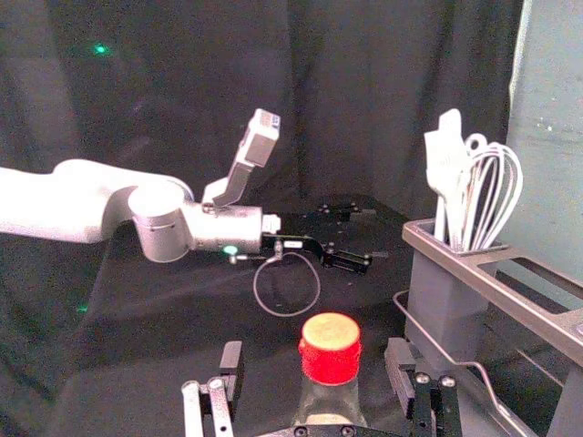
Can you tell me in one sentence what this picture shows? A white robot arm reaches in from the left against a black cloth backdrop, while a gripper in the foreground is positioned around a bottle with a red lid, near a grey holder of white kitchen utensils.
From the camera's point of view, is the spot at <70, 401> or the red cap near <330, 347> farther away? the spot at <70, 401>
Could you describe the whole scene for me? In the foreground, two dark gripper fingers sit on either side of a clear bottle with a red lid. Behind it, a white robot arm with a black gripper extends from the left in front of dark cloth. On the right, a grey rack holds white utensils, including a whisk.
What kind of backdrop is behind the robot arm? Black cloth
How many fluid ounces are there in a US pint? 16 fluid ounces
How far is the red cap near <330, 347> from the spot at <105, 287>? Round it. 47cm
